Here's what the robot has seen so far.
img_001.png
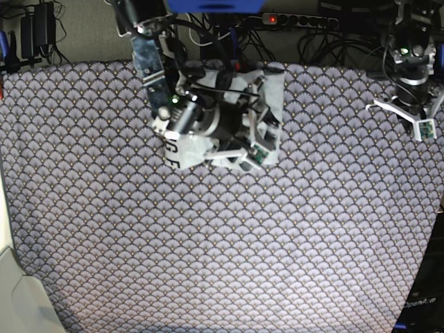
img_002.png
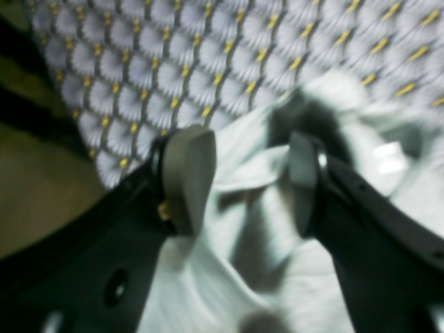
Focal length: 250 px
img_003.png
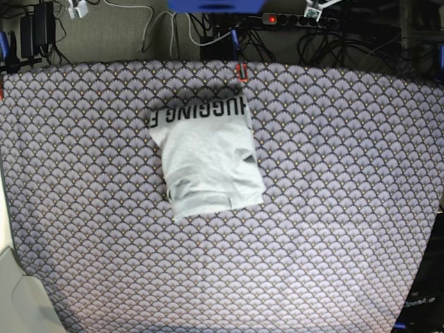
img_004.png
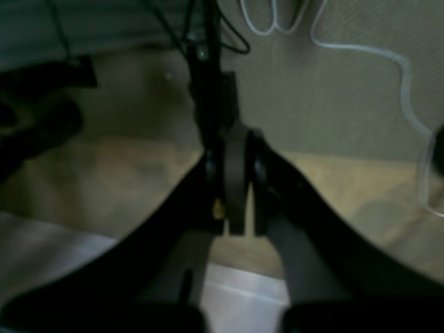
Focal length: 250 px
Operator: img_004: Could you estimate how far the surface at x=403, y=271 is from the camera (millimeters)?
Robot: Around 49 millimeters
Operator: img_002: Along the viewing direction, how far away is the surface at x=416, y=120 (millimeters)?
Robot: Around 164 millimeters
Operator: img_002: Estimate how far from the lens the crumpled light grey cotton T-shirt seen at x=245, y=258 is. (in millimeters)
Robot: Around 178 millimeters
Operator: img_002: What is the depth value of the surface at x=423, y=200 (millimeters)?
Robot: Around 161 millimeters
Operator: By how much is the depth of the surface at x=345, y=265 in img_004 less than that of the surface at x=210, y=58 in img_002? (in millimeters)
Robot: 149 millimeters
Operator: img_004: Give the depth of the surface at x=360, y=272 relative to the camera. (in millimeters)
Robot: Around 50 millimeters
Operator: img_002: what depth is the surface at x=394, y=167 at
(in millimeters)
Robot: Around 165 millimeters
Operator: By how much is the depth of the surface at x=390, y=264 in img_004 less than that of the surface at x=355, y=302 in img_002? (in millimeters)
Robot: 21 millimeters
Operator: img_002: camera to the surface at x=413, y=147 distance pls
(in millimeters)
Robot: Around 165 millimeters
